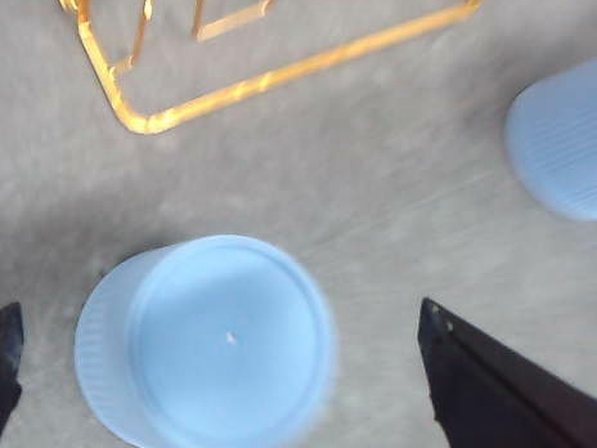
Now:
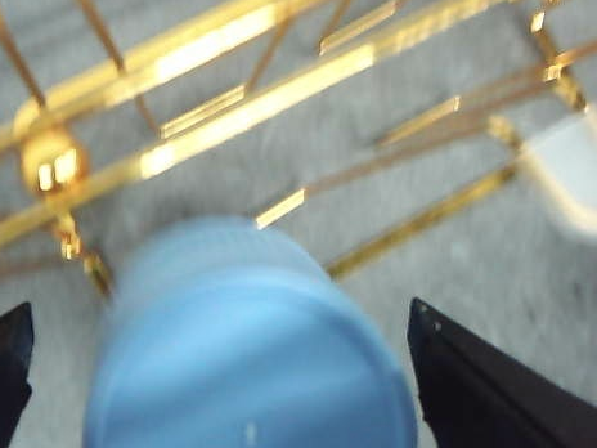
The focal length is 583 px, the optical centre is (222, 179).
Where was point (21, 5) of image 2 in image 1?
out of view
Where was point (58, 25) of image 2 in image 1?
out of view
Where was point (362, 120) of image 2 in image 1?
out of view
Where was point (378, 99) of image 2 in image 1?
out of view
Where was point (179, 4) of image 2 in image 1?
out of view
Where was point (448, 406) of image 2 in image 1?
on the gripper
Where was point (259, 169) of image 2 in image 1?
out of view
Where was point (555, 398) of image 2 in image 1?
on the gripper
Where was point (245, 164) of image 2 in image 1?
out of view
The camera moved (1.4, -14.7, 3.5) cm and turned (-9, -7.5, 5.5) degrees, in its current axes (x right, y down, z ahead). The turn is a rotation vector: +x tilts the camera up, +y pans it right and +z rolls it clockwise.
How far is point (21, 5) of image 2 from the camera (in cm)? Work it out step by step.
Match in image 1: out of view, so can't triangulate
Depth by eye ≈ 26.3 cm
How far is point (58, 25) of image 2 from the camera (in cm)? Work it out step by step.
Match in image 1: out of view, so can't triangulate
Depth by eye ≈ 26.3 cm
